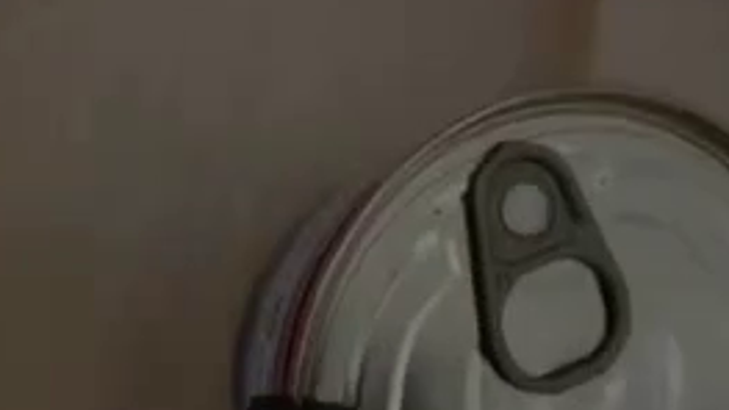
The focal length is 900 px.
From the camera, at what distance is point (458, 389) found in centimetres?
12.7

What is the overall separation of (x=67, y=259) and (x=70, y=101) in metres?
0.024

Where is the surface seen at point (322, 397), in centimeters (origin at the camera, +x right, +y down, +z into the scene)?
(-0.6, 2.6, 12.2)

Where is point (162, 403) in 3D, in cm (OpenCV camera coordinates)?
(-3.2, 3.1, 13.5)

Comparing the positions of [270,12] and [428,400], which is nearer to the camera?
[428,400]

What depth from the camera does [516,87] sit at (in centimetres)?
16.3

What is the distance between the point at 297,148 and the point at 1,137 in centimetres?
4.6

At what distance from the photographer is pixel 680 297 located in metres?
0.136

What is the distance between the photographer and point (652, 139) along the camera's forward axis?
5.31 inches

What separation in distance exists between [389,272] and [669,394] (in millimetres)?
45

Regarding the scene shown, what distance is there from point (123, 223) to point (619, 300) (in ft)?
0.242

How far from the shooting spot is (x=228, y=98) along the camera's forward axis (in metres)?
0.143

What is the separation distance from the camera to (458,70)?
0.520 ft

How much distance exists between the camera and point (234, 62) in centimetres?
14.4

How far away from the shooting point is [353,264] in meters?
0.125

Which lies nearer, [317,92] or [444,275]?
[444,275]
